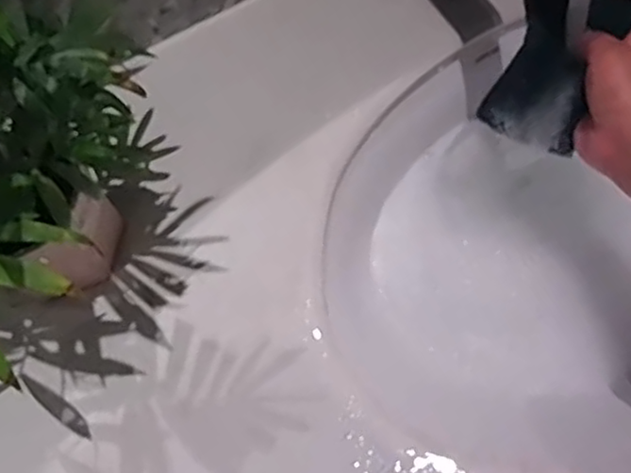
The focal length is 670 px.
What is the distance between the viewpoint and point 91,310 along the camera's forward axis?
0.532 m

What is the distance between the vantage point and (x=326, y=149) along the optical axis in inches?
22.48

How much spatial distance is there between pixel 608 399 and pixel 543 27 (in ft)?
1.017

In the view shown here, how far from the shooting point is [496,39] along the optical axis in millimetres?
603

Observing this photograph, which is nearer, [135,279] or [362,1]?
[135,279]

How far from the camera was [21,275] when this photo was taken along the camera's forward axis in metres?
0.341

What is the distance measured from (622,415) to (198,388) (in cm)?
34.2

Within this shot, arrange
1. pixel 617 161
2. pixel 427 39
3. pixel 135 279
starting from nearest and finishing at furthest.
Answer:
pixel 617 161 < pixel 135 279 < pixel 427 39

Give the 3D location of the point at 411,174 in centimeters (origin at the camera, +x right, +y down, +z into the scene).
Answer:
(9.5, -5.9, 64.7)

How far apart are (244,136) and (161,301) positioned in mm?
155

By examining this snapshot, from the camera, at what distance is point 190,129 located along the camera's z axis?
0.581 m

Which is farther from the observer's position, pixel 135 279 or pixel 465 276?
pixel 465 276

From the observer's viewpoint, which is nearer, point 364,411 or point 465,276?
point 364,411

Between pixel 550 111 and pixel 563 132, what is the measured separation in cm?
1.9

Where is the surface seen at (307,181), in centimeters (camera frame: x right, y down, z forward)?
(-0.5, -4.5, 56.3)

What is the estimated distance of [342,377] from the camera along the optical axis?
502 mm

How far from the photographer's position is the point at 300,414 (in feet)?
1.595

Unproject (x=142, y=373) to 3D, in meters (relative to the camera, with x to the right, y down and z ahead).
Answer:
(-0.127, 0.103, 0.513)

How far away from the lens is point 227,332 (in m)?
0.516

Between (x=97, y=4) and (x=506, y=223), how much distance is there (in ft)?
1.296

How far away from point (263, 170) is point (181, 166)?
68 mm

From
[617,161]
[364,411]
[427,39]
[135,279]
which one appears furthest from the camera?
[427,39]

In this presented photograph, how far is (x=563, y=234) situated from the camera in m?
0.611
